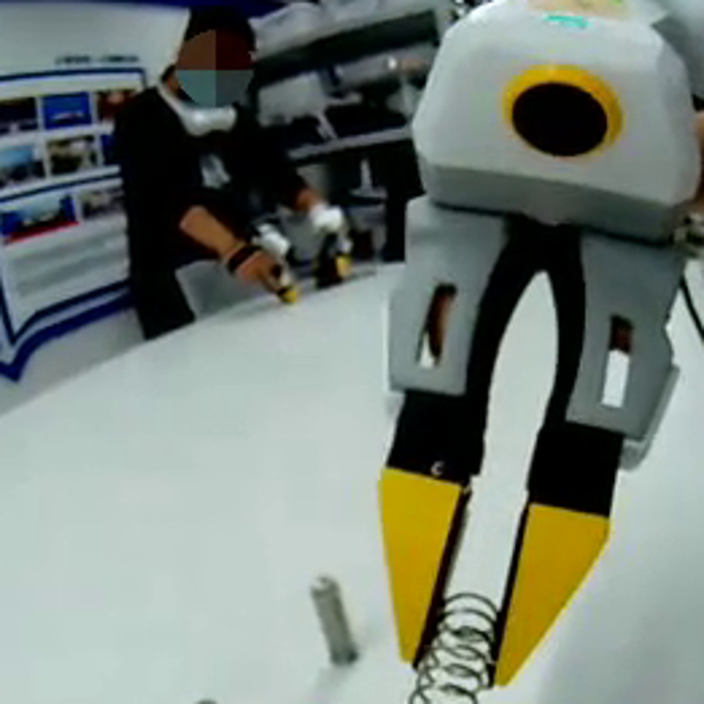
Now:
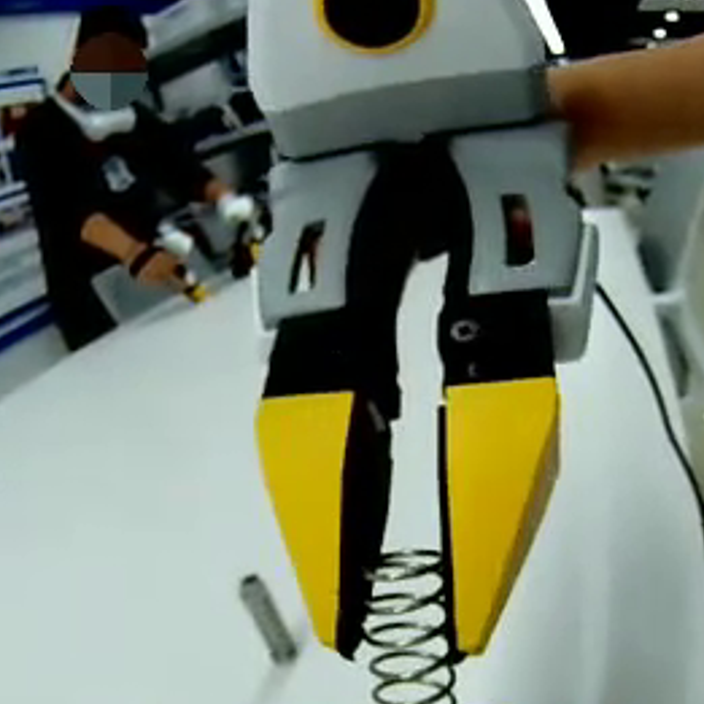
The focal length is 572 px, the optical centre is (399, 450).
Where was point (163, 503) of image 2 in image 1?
[235, 499]
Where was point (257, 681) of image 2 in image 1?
[314, 677]
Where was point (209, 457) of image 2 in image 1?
[284, 460]
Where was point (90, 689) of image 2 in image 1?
[144, 667]
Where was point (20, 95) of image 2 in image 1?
[118, 82]
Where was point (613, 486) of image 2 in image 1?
[675, 536]
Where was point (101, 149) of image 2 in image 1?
[200, 145]
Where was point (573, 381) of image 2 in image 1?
hidden
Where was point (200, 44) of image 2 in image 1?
[302, 53]
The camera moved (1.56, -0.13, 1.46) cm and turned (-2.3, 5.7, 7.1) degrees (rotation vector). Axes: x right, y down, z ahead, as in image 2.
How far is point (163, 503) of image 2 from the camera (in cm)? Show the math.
In image 1: (235, 499)
Lens distortion: too large to triangulate
Depth by eye: about 47.9 cm
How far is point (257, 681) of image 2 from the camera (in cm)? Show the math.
In image 1: (314, 677)
Lens distortion: too large to triangulate
Depth by eye: about 29.2 cm
